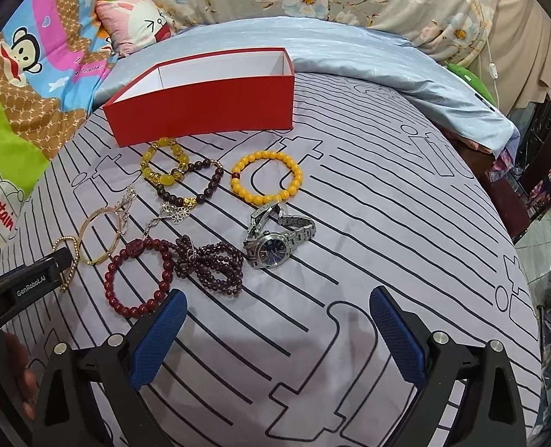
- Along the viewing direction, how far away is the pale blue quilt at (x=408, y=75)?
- The pale blue quilt at (x=408, y=75) sits about 36.6 cm away.
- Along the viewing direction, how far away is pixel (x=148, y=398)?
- Pixel (x=148, y=398) sits about 9.3 cm away.
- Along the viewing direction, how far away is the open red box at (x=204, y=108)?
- The open red box at (x=204, y=108) sits about 21.5 cm away.
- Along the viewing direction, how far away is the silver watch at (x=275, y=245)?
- The silver watch at (x=275, y=245) sits about 14.7 cm away.
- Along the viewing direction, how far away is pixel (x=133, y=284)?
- Pixel (x=133, y=284) sits about 14.1 cm away.
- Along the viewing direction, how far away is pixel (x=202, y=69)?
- Pixel (x=202, y=69) sits about 31.8 cm away.
